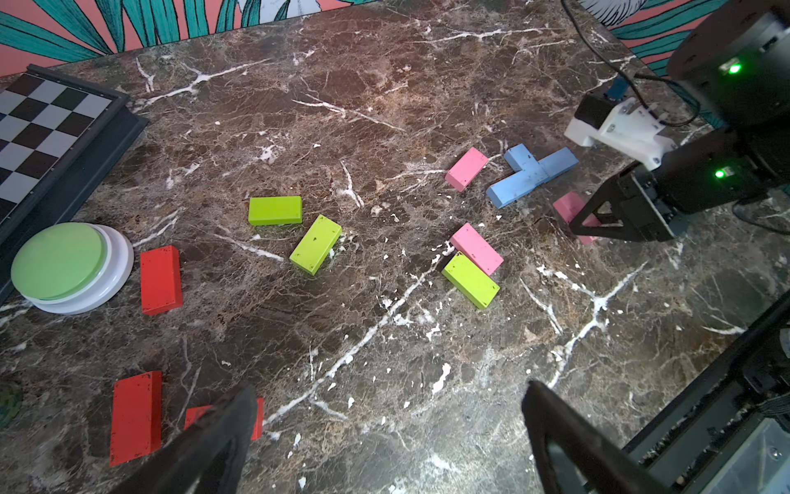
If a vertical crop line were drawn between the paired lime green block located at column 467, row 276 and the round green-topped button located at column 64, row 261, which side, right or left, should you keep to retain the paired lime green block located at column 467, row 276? right
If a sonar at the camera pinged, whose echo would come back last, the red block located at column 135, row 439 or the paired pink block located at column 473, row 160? the paired pink block
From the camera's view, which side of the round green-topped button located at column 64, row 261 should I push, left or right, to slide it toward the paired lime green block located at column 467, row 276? left
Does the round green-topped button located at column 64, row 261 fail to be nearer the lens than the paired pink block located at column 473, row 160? no
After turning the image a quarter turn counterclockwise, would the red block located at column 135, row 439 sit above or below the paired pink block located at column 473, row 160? below
